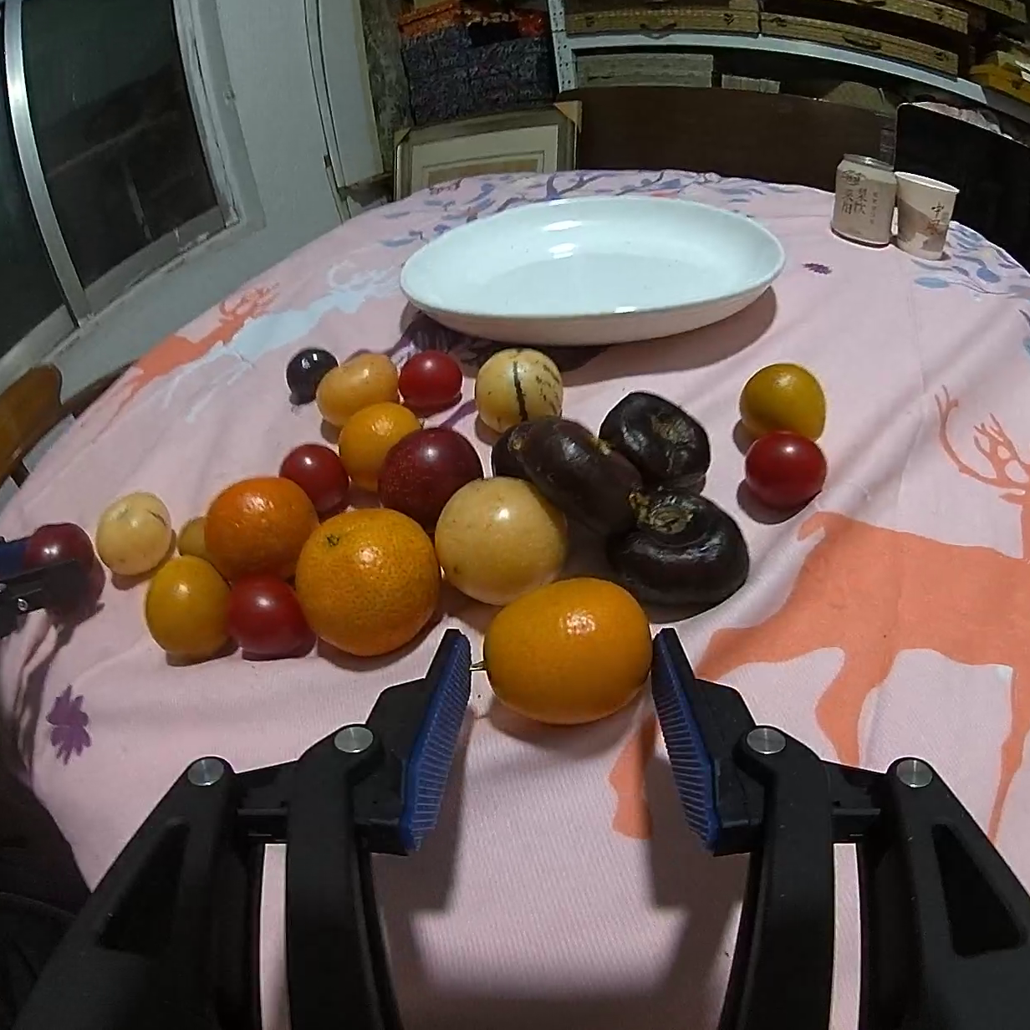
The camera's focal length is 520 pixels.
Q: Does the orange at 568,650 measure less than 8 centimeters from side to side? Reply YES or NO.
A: YES.
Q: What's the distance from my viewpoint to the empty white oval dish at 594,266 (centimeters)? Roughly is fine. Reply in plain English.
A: The empty white oval dish at 594,266 has a depth from the camera of 35 centimeters.
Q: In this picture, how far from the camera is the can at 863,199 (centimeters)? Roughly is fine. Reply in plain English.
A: The depth of the can at 863,199 is 37 centimeters.
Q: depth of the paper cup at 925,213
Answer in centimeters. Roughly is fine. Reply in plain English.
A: From the lens, the paper cup at 925,213 is about 35 centimeters away.
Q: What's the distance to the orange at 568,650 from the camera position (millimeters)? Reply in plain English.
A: The range from the camera to the orange at 568,650 is 111 millimeters.
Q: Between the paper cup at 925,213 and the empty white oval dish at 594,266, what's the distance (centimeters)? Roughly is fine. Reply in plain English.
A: A straight line from the paper cup at 925,213 to the empty white oval dish at 594,266 would be 36 centimeters long.
